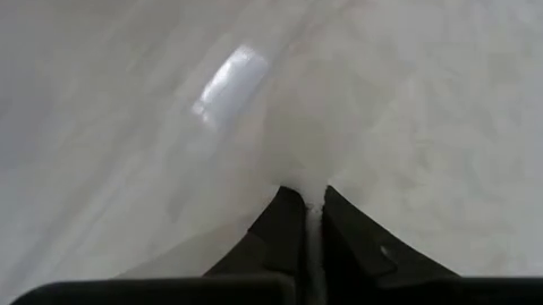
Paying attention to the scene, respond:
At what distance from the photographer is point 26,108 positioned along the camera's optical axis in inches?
6.96

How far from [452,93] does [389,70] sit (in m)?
0.035

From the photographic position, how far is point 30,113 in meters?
0.177

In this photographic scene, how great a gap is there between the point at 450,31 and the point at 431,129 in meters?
0.052

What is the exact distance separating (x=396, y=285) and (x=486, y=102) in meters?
0.171

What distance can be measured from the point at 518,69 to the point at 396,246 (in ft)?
0.557

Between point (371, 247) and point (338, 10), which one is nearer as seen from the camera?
point (371, 247)

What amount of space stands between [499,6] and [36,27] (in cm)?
23.4

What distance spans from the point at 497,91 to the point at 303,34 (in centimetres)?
10.5

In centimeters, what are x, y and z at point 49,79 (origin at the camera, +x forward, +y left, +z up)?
(17.7, 10.8, 3.5)

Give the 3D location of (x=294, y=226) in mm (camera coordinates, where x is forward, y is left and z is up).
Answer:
(79, -5, -16)

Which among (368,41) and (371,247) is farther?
(368,41)

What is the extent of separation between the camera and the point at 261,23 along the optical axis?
0.599ft

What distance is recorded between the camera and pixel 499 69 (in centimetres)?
18.7

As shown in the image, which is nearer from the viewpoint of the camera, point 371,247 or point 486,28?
point 371,247

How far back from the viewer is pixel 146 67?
180mm

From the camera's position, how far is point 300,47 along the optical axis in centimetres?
18.5

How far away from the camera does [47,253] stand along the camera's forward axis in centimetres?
17.5

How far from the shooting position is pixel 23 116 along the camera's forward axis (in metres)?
0.177

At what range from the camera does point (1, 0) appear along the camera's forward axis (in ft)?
0.576

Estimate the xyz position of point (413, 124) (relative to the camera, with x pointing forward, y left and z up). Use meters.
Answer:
(0.186, -0.072, 0.015)
